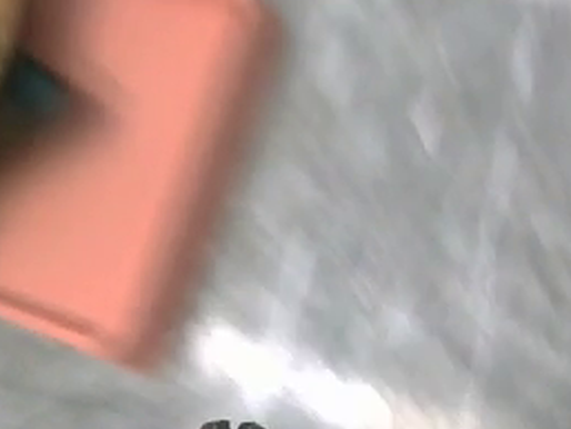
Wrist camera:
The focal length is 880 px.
What's the 3D distance the point at (29,138) to the point at (292,221)? Tell me briefly.
The distance of the point at (29,138) from the point at (292,221) is about 19.0cm.

Let me know the depth of the point at (381,378). Tell me briefly.
The point at (381,378) appears at a camera distance of 45.6cm.

What is the depth value of the point at (152,67)? Tell me briefly.
In this image, the depth of the point at (152,67) is roughly 55.9cm.

Please estimate how far the point at (381,378) lies from the point at (116,350). Tell me briefly.
Straight-line distance, the point at (381,378) to the point at (116,350): 14.6cm.

